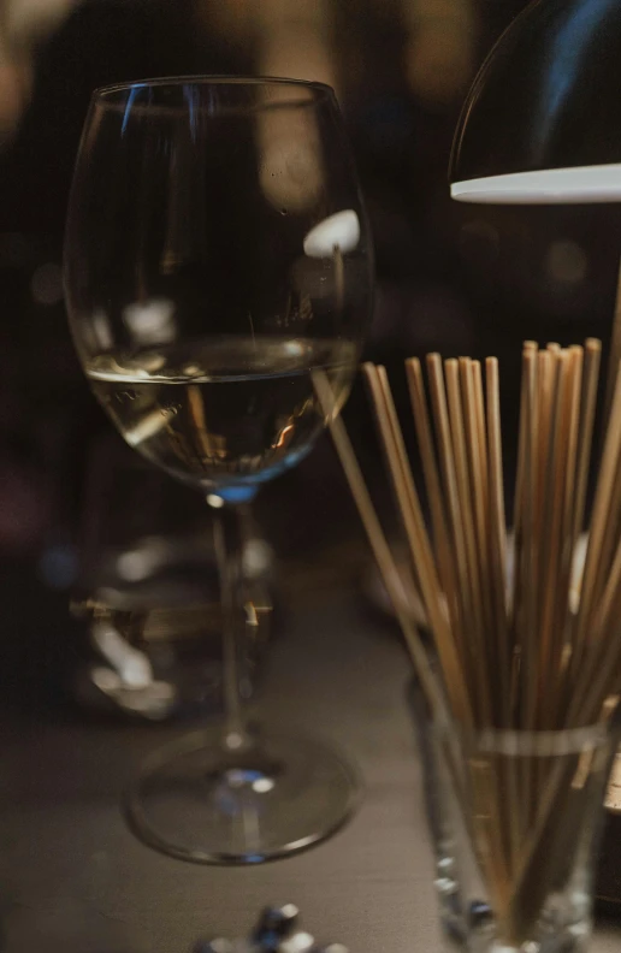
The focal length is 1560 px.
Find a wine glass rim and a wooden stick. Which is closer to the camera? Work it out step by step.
Wine glass rim: at (211, 81), depth ≈ 42.6 cm
Wooden stick: at (528, 544), depth ≈ 36.5 cm
Comparison: 36.5 < 42.6
Closer: wooden stick
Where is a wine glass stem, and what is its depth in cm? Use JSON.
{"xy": [232, 619], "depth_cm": 50.2}
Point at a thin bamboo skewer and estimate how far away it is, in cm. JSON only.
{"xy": [568, 532], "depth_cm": 37.5}
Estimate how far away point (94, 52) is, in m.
0.566
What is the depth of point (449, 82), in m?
0.585
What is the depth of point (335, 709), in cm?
52.0
